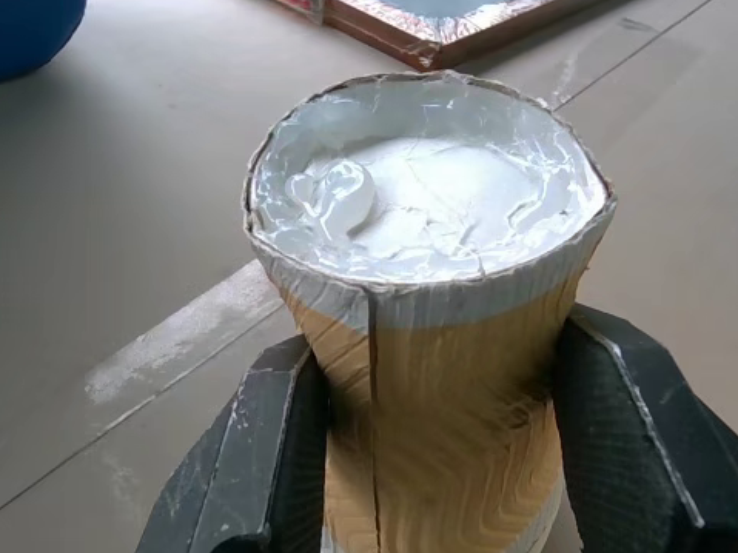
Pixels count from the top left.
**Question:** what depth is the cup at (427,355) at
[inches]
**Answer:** That's 3.2 inches.

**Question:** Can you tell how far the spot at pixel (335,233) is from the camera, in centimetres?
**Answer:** It's about 8.9 centimetres away.

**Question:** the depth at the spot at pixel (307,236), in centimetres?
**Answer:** The spot at pixel (307,236) sits about 8.8 centimetres away.

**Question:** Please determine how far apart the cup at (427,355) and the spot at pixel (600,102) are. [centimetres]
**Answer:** Roughly 28.8 centimetres in a straight line.

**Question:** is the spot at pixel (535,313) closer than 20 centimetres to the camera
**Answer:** Yes.

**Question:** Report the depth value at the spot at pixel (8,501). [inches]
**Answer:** 5.5 inches from the camera.

